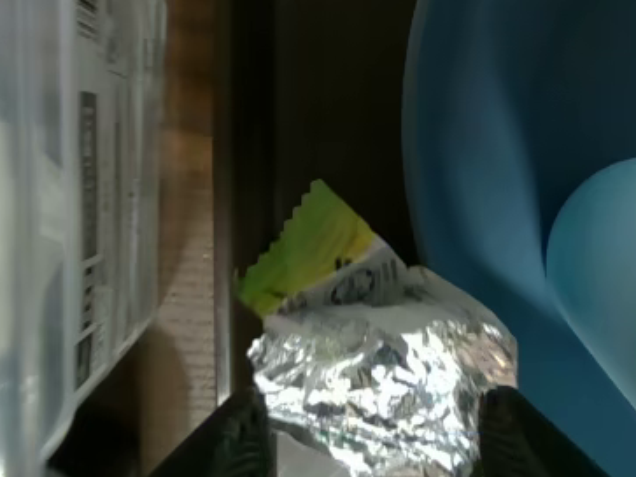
Which is closer to the camera if you compare pixel 631,135 and pixel 400,391? Format: JSON
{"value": "pixel 400,391"}

At what distance from the camera does pixel 349,23 appear in millimetres? Format: JSON
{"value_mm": 160}

Estimate depth: pixel 421,116. Give it in millimetres. Format: JSON
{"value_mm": 143}

What is the distance between the camera and pixel 510,277 in millimetres? Format: JSON
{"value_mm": 158}

How far is pixel 547,228 from where the picture was taken in millimetres? Format: JSON
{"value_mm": 161}

what's the real distance pixel 421,116 to pixel 400,391
Give it in millimetres. Format: JSON
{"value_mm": 78}

Estimate the distance between the camera and pixel 214,214. Give it in millimetres. Format: JSON
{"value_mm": 168}

